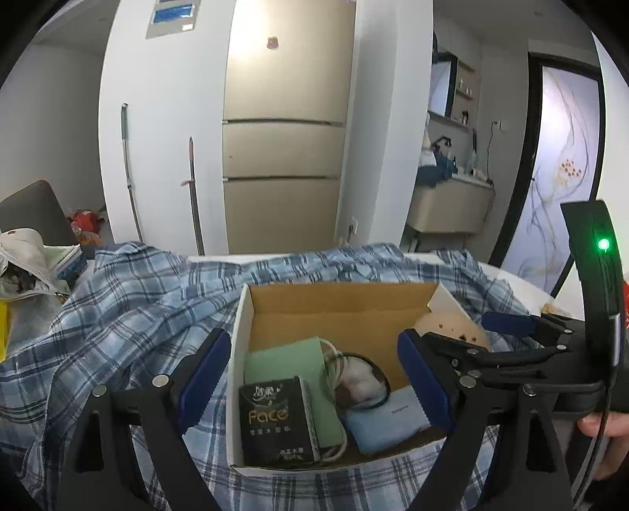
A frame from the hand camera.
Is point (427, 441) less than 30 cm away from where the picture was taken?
yes
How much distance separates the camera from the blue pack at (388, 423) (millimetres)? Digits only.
141
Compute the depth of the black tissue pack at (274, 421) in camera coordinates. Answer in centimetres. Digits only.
13.2
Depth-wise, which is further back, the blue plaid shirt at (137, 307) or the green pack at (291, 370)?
blue plaid shirt
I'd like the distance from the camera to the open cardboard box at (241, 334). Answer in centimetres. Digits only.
20.1
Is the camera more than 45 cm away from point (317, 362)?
no
